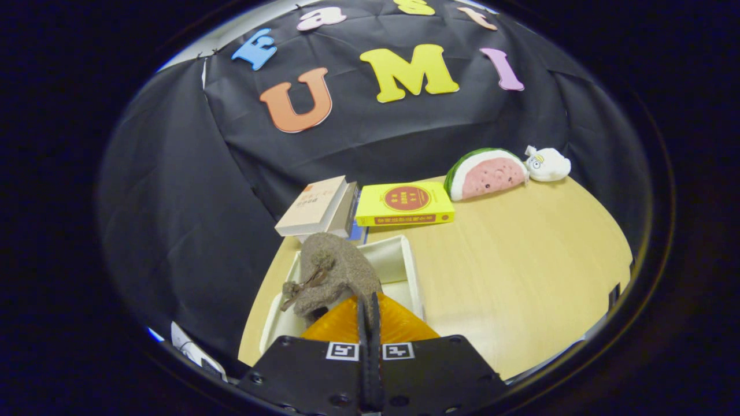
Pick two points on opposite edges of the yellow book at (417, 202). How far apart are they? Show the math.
Physical size ≈ 26.2 cm
Edges: (358, 206), (450, 201)
Size in the image = sqrt((450 - 358)^2 + (206 - 201)^2) = 92 px
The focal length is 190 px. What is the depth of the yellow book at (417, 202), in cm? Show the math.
Depth = focal length * physical size / size in the image = 190 * 26.2 / 92 = 54.1 cm
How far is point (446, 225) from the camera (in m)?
0.480
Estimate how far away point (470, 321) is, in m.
0.236
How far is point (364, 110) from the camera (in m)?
0.653
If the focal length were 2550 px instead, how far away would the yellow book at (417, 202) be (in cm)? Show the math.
Depth = focal length * physical size / size in the image = 2550 * 26.2 / 92 = 726.2 cm
